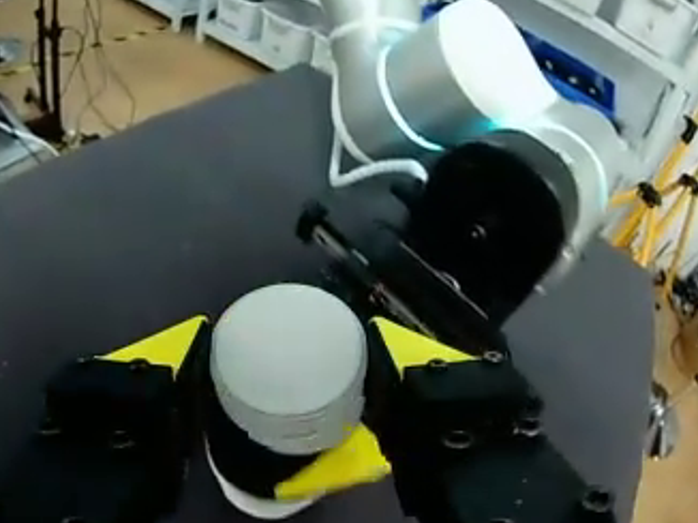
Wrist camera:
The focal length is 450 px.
**Question:** How much distance lies between the cap @ (287, 365) and the spot at pixel (634, 161), point to point?
**Answer:** approx 1924 millimeters

**Question:** How much distance lies between the spot at pixel (116, 101) and the spot at pixel (228, 28), point to point?
**Answer:** approx 739 millimeters

**Question:** How much distance lies between the spot at pixel (213, 174) and the spot at pixel (386, 129), point to point?
**Answer:** approx 210 millimeters

**Question:** How much distance lies between the spot at pixel (37, 322) and the spot at pixel (557, 474), point to point?
**Answer:** approx 349 millimeters

**Question:** the cap @ (287, 365) or the spot at pixel (116, 101) nearer to camera
**Answer:** It looks like the cap @ (287, 365) is nearer.

**Question:** distance from camera to the spot at pixel (228, 28)?
**Answer:** Close to 1980 millimeters.

